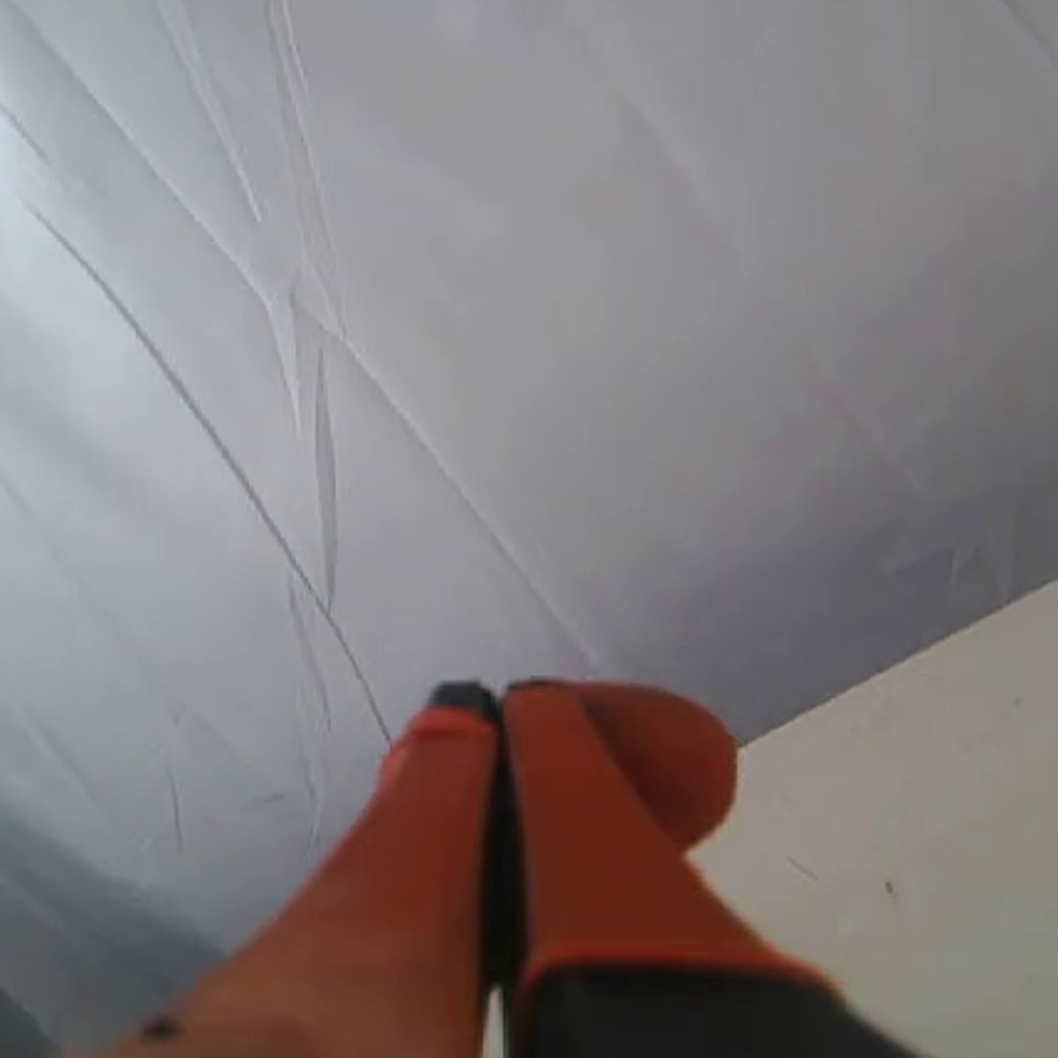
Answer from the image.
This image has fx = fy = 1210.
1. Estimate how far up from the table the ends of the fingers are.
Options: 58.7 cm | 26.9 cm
26.9 cm
